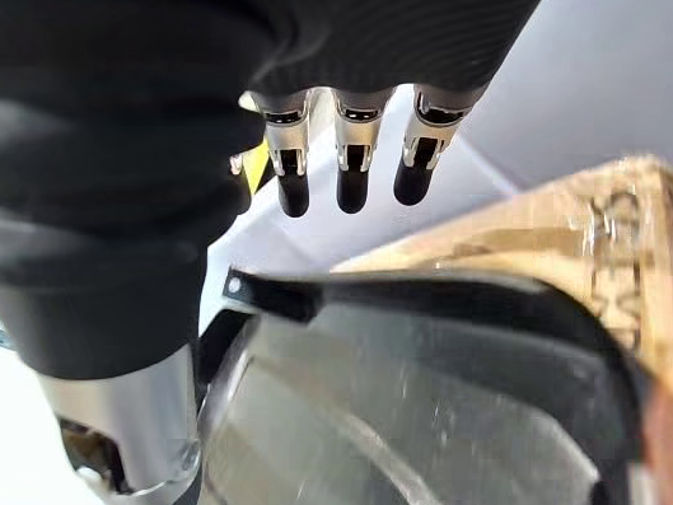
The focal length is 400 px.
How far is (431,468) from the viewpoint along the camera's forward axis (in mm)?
144

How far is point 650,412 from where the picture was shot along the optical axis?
0.361 ft

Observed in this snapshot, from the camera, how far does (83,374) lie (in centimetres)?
6.0

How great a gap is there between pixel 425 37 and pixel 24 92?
0.201 ft

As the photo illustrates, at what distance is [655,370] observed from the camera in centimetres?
12.0

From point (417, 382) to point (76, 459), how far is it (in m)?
0.116

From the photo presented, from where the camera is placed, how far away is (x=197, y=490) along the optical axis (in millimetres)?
86

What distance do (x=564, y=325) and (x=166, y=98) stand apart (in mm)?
140

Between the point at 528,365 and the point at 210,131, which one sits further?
the point at 528,365

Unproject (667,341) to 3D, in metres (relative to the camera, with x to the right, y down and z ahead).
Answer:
(0.106, 0.029, 0.129)

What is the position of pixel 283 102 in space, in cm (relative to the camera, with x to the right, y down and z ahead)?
(-1.6, -4.4, 12.2)

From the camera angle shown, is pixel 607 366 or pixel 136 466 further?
pixel 607 366

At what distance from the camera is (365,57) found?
0.077 metres

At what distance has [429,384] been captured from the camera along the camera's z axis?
15.1 centimetres

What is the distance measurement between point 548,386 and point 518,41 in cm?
23.5

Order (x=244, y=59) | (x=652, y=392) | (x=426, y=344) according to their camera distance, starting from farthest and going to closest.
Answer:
1. (x=426, y=344)
2. (x=652, y=392)
3. (x=244, y=59)

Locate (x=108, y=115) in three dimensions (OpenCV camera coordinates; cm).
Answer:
(-2.5, -1.5, 4.6)

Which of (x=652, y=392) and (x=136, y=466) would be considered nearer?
(x=136, y=466)

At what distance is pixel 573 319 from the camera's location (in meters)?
0.139

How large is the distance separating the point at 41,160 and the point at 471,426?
0.469 feet

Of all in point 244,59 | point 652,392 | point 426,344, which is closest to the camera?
point 244,59

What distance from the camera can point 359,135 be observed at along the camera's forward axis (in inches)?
5.83

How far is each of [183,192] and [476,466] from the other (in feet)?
0.432
